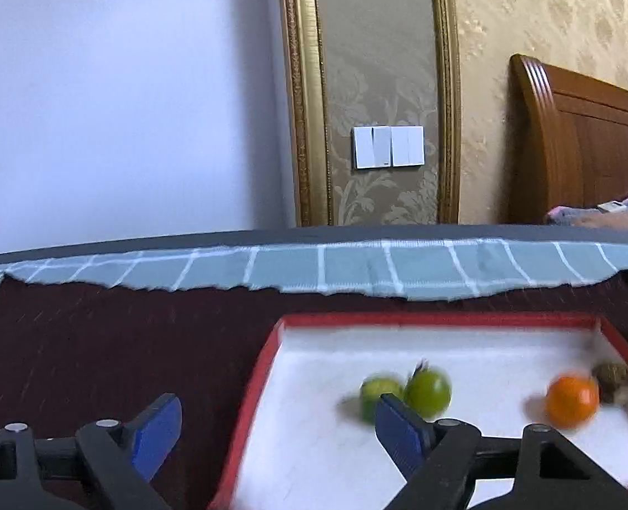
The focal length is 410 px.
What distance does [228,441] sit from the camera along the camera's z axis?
266 mm

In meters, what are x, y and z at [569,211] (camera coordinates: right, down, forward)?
(0.694, -0.134, 0.974)

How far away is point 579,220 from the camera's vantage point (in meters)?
0.92

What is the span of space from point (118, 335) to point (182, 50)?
65.3 centimetres

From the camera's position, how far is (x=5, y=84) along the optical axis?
0.67m

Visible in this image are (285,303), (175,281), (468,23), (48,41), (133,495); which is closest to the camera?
(133,495)

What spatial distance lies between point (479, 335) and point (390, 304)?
0.10 m

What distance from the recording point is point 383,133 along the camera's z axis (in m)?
0.87

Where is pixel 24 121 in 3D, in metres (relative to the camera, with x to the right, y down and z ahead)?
(-0.616, -0.313, 0.711)

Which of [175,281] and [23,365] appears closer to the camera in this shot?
[23,365]

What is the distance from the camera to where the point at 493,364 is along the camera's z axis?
329 mm

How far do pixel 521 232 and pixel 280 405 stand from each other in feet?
1.69

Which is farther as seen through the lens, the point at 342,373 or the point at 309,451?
the point at 342,373

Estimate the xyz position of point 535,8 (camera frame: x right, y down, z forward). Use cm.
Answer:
(66.2, -74.3, 94.0)

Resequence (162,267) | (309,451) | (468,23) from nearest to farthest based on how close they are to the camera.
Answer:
1. (309,451)
2. (162,267)
3. (468,23)

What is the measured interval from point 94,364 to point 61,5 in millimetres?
793

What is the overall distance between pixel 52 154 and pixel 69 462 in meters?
0.89

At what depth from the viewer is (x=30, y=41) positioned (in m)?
0.66

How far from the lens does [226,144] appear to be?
875 millimetres

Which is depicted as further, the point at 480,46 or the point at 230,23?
the point at 480,46

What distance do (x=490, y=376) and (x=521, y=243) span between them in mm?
334

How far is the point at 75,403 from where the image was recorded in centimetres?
29.4

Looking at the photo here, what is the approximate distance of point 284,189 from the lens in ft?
3.04
